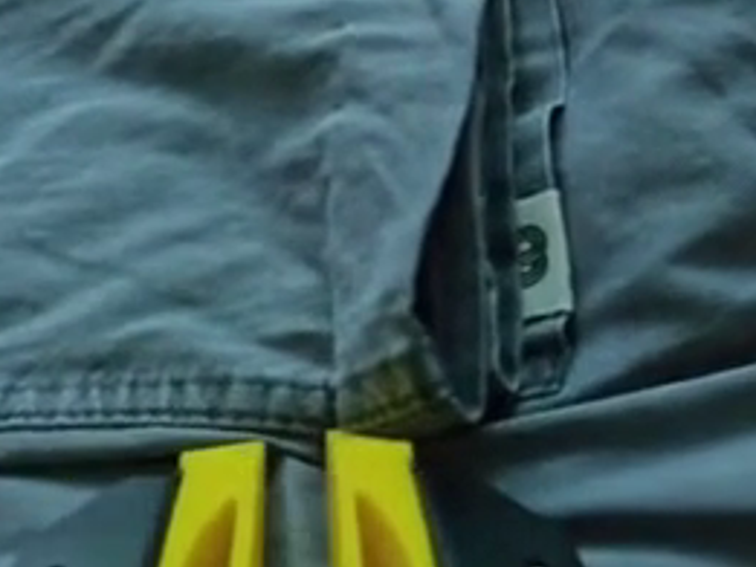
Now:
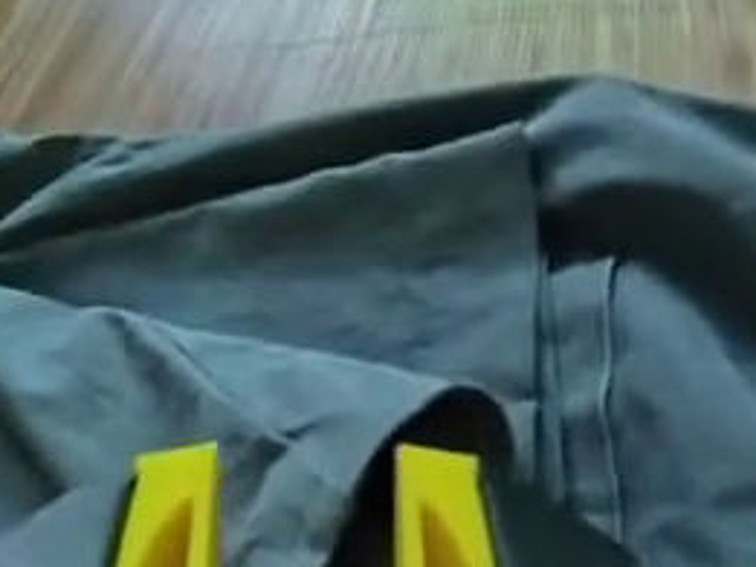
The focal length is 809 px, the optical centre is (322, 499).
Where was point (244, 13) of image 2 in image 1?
out of view
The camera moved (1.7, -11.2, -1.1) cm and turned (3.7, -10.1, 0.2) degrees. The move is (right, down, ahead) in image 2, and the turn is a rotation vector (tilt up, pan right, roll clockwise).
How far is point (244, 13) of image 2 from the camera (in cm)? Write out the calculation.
Same point in image 1: out of view, so can't triangulate
Estimated depth ~ 41.0 cm
